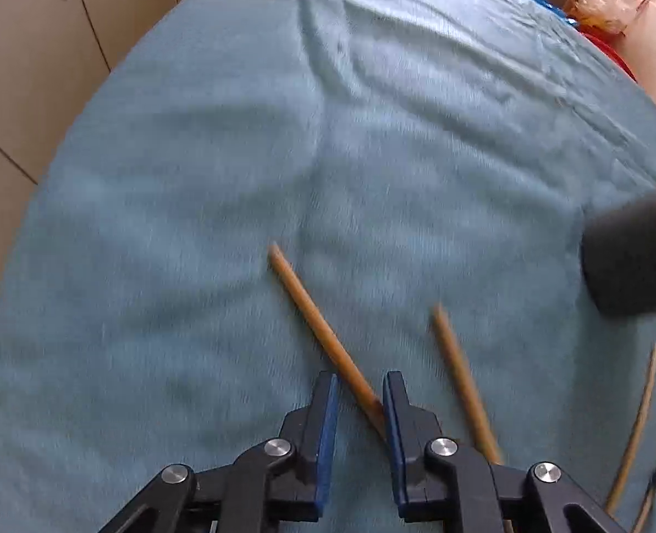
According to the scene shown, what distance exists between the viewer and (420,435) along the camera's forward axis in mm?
80

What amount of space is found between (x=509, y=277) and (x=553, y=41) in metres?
0.29

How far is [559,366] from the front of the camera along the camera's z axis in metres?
0.14

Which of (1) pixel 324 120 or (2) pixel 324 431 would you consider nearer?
(2) pixel 324 431

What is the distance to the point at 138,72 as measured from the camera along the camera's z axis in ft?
0.49

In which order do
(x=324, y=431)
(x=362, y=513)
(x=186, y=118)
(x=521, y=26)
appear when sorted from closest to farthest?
(x=324, y=431), (x=362, y=513), (x=186, y=118), (x=521, y=26)

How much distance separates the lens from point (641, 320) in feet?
0.54

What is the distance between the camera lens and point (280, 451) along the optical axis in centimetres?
7.3

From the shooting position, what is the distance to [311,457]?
72 millimetres

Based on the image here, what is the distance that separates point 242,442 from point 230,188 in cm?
10.3

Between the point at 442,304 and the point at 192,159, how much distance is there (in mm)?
129

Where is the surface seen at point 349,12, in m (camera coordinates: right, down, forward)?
(0.010, -0.175, 0.184)

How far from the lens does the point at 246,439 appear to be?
0.374 feet

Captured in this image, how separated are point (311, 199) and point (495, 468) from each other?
0.12 metres

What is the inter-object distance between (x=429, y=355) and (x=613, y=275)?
120 millimetres

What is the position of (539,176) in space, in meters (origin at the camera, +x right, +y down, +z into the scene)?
(0.126, -0.058, 0.171)

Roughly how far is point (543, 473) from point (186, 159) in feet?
0.56

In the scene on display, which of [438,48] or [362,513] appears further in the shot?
[438,48]

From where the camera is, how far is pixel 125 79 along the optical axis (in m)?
0.15

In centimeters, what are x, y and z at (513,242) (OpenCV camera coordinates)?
(9.5, -1.4, 15.5)

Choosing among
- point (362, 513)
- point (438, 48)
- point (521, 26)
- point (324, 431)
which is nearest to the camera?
point (324, 431)

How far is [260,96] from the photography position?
154 mm
